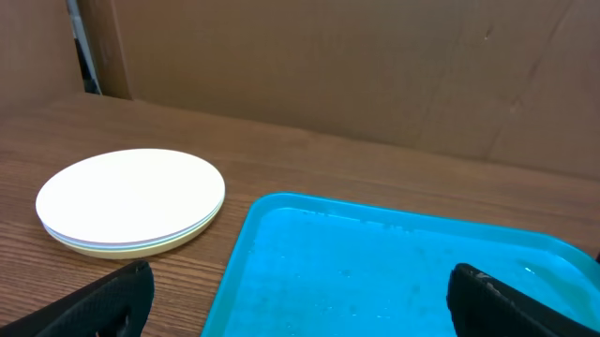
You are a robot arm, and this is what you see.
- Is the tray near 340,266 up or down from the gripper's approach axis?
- down
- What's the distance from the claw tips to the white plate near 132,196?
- 33.9 centimeters
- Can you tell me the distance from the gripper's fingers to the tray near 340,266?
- 23.4 centimeters
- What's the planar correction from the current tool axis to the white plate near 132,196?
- 20.5 centimeters left and 11.8 centimeters down
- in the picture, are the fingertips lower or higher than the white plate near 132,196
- lower
